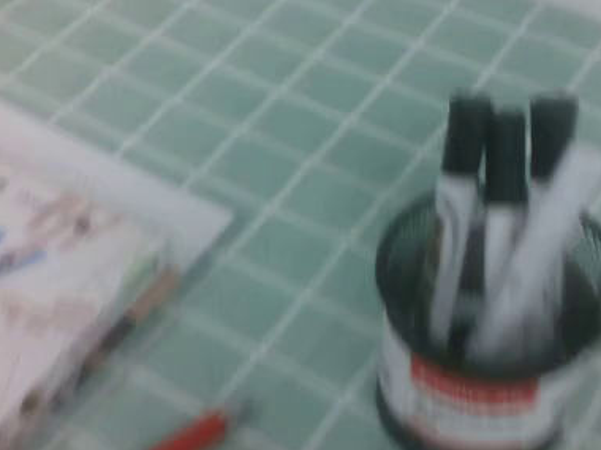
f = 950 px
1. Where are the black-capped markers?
in the round dark holder
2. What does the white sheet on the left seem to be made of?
It seems to be made of paper or thin card.
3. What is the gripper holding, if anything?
nothing that can be seen
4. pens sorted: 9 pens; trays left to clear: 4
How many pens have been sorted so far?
9 pens
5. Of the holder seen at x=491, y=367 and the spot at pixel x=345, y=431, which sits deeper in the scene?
The spot at pixel x=345, y=431.
